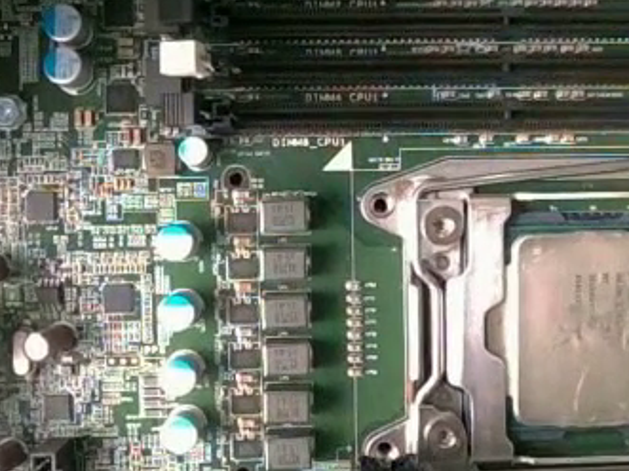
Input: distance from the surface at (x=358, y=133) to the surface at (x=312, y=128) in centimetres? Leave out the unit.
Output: 1.0
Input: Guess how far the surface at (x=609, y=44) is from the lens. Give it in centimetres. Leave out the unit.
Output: 16.7
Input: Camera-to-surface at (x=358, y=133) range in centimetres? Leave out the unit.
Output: 17.0
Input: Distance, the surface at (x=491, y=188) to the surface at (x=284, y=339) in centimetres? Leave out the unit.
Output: 5.7
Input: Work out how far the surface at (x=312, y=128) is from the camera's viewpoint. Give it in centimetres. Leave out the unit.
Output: 17.0
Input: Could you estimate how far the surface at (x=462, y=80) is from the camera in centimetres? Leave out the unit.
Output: 16.8
